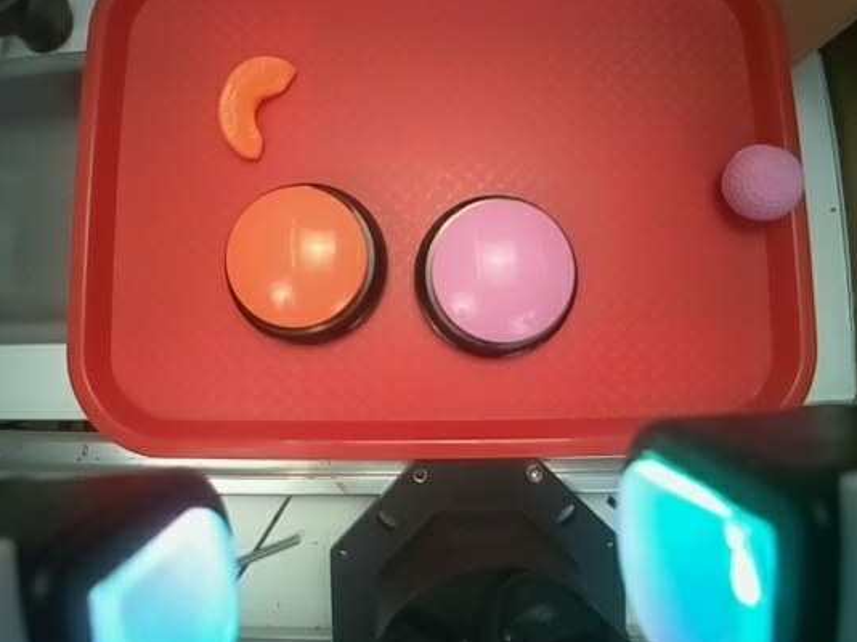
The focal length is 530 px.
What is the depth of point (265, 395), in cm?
30.5
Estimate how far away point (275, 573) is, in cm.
30.2
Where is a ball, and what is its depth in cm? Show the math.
Location: (763, 182)
Endpoints: (721, 182), (803, 182)
Span in pixels = 803 - 721 = 82 px
True span ≈ 4.4 cm
Distance = focal length × true span / span in pixels = 530 × 4.4 / 82 = 28.4 cm
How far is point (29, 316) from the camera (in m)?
0.325
